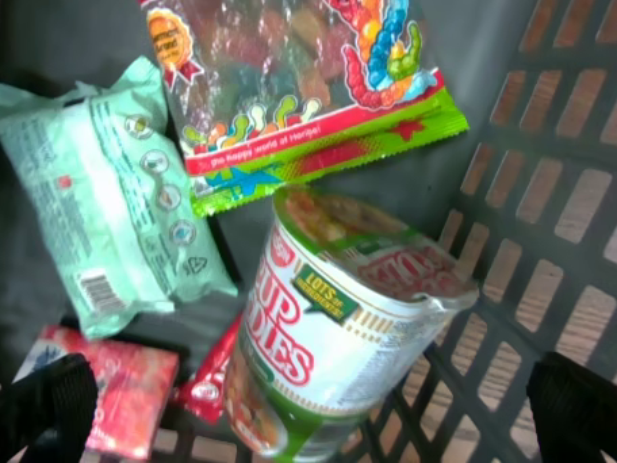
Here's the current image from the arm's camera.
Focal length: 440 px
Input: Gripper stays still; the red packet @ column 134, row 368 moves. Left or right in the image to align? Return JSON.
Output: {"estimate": "right"}
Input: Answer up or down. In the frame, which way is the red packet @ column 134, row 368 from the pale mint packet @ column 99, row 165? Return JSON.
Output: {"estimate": "down"}
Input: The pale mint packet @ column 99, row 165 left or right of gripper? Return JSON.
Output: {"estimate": "left"}
